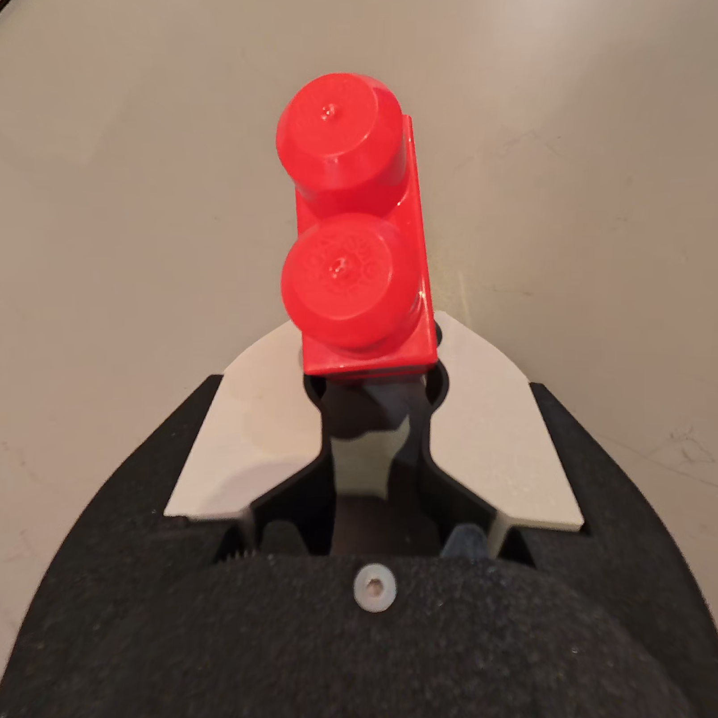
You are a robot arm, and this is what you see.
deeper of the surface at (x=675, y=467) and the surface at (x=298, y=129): the surface at (x=675, y=467)
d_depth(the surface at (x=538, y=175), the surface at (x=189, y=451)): 7.6 cm
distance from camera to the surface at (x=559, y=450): 7.4 cm
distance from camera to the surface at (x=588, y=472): 7.0 cm
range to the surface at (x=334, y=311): 6.3 cm
